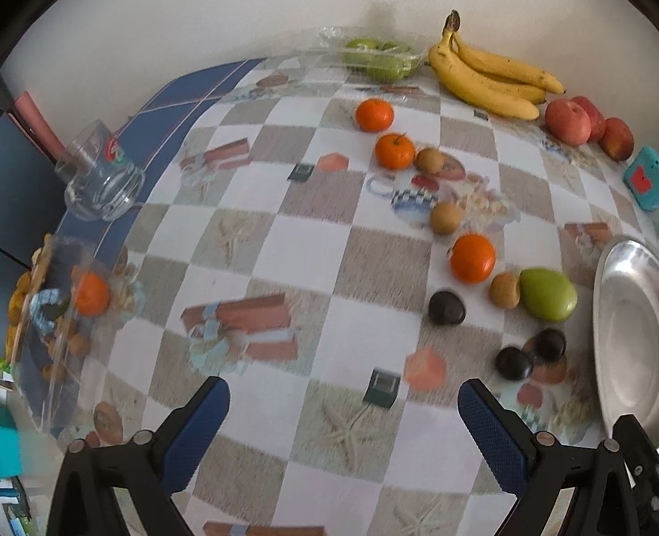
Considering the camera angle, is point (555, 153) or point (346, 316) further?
point (555, 153)

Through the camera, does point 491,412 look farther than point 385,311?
No

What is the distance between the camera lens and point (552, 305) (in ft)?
0.487

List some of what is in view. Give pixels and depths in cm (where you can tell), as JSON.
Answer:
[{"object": "orange", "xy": [90, 294]}, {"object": "glass mug", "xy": [99, 180]}, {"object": "teal box", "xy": [651, 180]}, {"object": "green mango", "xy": [548, 293], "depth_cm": 15.1}]

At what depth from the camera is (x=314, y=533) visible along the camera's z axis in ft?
0.404

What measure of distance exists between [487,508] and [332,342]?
0.178m

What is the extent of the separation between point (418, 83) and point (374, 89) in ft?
0.237

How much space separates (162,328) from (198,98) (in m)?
0.396

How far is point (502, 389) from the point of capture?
0.154 meters

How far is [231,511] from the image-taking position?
0.134m

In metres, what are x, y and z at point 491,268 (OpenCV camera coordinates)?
(0.113, -0.002, 0.169)

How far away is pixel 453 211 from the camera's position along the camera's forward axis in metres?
0.197

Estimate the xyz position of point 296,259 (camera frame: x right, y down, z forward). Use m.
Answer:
(-0.026, -0.007, 0.215)

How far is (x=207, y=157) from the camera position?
28.5 centimetres

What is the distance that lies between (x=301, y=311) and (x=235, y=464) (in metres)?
0.125

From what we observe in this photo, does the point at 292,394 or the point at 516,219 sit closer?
the point at 292,394

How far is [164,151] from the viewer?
1.034 feet

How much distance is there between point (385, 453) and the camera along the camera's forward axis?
0.147 meters
